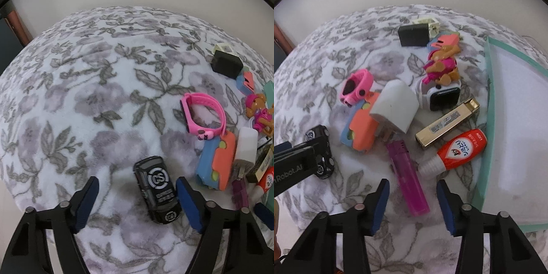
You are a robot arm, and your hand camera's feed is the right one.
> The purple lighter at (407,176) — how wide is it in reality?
Roughly 0.019 m
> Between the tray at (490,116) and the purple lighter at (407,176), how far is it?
Roughly 0.112 m
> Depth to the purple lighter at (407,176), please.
Roughly 0.127 m
